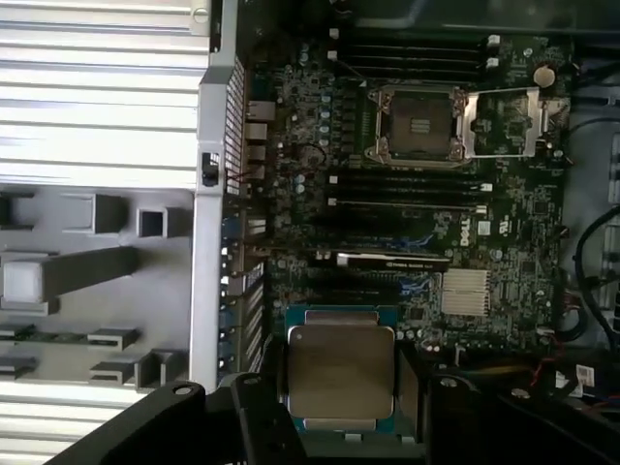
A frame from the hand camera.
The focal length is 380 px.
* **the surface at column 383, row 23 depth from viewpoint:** 35.7 centimetres
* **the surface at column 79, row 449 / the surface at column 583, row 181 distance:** 45.3 centimetres
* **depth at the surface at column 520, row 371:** 33.0 centimetres
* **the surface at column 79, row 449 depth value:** 7.8 centimetres
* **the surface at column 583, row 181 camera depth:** 38.1 centimetres
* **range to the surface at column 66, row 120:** 39.8 centimetres
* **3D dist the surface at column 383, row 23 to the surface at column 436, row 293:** 26.2 centimetres
